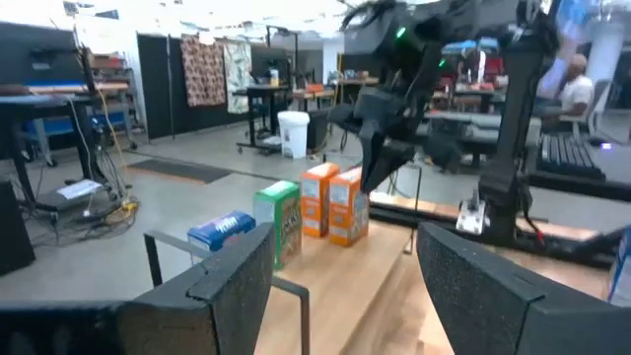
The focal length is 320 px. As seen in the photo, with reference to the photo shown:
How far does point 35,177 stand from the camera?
338.6cm

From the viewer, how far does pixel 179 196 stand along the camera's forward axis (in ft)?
10.303

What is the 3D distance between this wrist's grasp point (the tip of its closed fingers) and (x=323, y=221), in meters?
0.487

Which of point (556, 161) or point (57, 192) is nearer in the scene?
point (556, 161)

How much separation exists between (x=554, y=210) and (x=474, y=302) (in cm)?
341.9

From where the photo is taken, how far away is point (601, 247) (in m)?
0.574

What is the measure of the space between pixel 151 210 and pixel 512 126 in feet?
9.661

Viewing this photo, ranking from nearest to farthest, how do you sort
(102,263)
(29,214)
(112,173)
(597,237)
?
(597,237) → (102,263) → (29,214) → (112,173)

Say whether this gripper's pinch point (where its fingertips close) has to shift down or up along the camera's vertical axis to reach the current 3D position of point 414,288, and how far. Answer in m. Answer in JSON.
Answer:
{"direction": "down", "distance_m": 0.161}

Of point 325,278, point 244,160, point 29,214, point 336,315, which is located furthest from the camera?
point 244,160

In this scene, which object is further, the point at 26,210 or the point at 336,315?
the point at 26,210

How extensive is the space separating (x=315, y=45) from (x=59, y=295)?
4.877 m

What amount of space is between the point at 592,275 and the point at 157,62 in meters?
5.765

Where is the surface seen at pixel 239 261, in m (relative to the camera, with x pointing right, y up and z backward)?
(-0.019, -0.019, -0.075)

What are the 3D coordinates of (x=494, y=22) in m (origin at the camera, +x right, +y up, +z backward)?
(0.252, 0.227, -0.453)

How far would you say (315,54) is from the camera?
5438 millimetres

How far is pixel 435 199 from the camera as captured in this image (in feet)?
10.057

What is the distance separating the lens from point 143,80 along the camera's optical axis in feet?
16.198

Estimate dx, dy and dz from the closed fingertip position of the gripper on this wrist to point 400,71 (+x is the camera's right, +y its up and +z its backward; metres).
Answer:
(0.094, 0.156, -0.292)

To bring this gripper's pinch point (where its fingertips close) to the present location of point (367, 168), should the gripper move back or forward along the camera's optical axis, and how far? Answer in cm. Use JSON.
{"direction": "forward", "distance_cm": 32.6}

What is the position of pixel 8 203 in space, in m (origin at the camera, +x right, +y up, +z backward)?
(-1.841, -0.138, -1.880)

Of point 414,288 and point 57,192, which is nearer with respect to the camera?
point 414,288

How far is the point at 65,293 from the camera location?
1792mm

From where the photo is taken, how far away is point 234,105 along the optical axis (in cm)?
611.6

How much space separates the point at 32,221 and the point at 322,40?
14.890 ft

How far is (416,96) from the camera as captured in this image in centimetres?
40.4

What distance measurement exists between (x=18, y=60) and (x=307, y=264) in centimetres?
321.0
